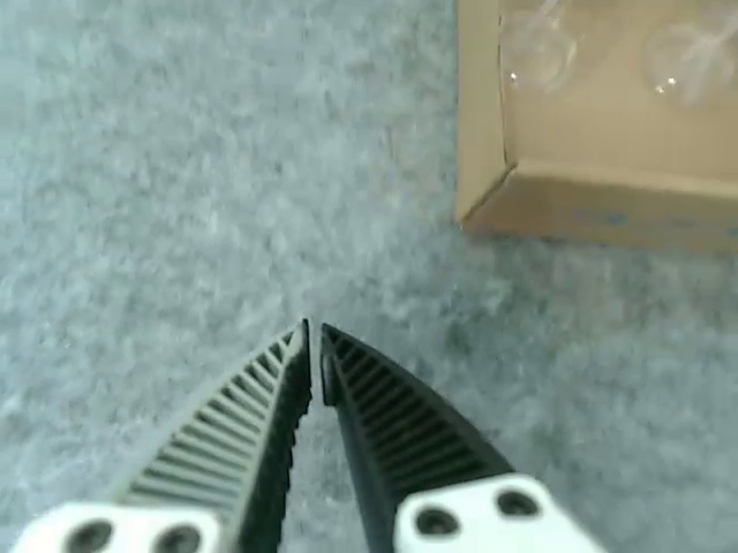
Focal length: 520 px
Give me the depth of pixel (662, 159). Around 21.9 cm
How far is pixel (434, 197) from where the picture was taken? Around 20.8 cm
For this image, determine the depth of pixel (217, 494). Around 8.0 cm
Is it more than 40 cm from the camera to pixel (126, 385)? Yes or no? No
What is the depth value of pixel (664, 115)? Around 22.5 cm
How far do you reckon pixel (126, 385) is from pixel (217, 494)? Around 11.8 cm
